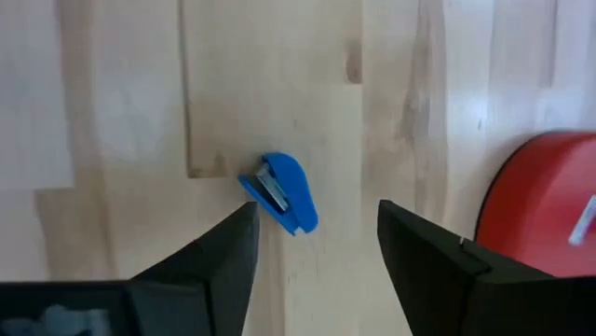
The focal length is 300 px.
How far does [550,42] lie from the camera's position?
19.8 centimetres

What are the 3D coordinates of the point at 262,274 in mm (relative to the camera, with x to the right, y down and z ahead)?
(-17, 52, 148)

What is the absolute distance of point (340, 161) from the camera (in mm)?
156

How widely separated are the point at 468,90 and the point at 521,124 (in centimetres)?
5.1

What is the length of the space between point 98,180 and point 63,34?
5.7 cm

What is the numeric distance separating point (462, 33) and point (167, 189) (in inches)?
7.11

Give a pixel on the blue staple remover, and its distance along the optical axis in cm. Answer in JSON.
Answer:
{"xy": [279, 193], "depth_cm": 13.2}

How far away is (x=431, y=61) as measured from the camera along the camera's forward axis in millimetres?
169

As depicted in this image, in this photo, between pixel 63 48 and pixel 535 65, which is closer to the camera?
pixel 63 48

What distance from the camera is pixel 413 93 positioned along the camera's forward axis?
16.7 centimetres

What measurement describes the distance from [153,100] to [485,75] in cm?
18.6

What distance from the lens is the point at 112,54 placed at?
0.392 feet

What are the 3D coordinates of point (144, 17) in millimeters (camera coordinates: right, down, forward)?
(-61, -61, 122)

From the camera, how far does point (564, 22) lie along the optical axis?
20.0 cm

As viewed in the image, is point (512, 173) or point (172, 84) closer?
point (172, 84)

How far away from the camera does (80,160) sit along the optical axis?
11.9cm

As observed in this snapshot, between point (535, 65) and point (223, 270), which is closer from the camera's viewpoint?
point (223, 270)

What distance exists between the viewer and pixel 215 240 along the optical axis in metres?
0.075
